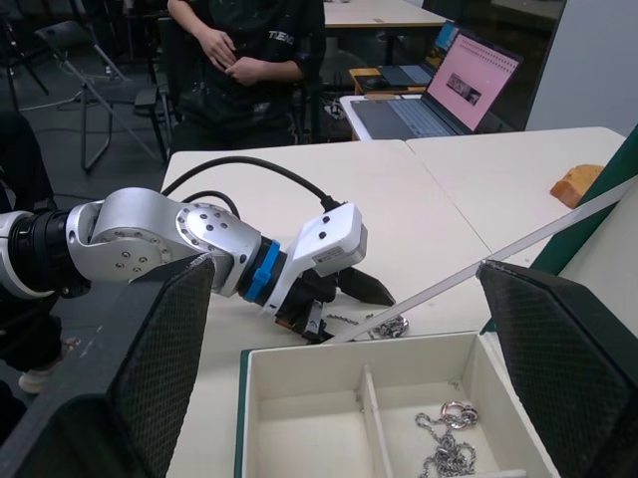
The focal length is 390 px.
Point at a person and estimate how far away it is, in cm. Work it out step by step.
Pixel: (248, 50)
Opposite edges: (167, 76), (318, 76)
Size in pixels = 318 - 167 = 151 px
Actual size ≈ 49.7 cm
Distance from the camera = focal length * actual size / size in pixels = 390 * 49.7 / 151 = 128.4 cm
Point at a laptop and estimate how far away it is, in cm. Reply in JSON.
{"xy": [469, 84], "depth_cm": 103.5}
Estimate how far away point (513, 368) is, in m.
0.09
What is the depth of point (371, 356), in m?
0.28
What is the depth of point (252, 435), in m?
0.24
